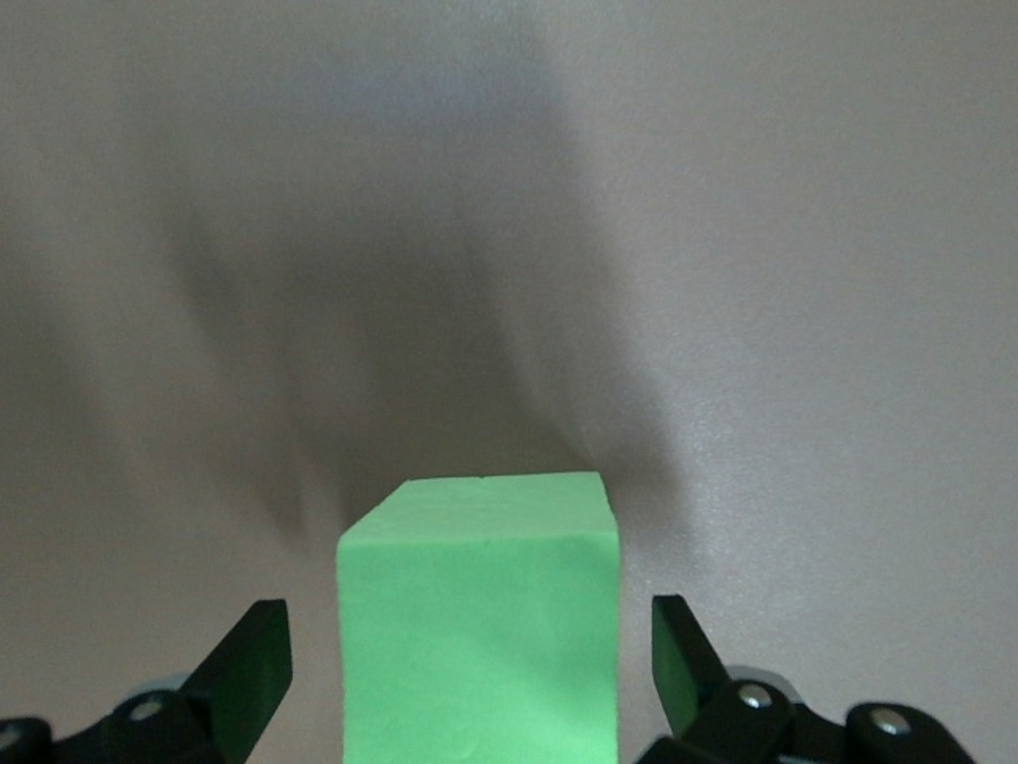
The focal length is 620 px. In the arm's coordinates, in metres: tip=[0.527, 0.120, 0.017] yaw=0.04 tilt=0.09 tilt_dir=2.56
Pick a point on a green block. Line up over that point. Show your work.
Green block: at (479, 581)
Going straight down, the gripper lands at: (472, 608)
Gap right in the picture: about 0.007 m
Gap up in the picture: about 0.023 m
Picture right, in the arm's axes = (cos(yaw), sin(yaw)) = (cos(0.04), sin(0.04)) = (0.999, 0.040)
Picture up, in the arm's axes = (-sin(yaw), cos(yaw)) = (-0.040, 0.999)
Move = gap right * picture right + gap up * picture up = 0.007 * (0.999, 0.040) + 0.023 * (-0.040, 0.999) = (0.006, 0.023) m
Goal = tip + move = (0.527, 0.120) + (0.006, 0.023) = (0.533, 0.143) m
Distance to move = sqrt(0.006^2 + 0.023^2) = 0.024 m
Lined up already (within 0.02 m)? 0.024 >= 0.02, so no
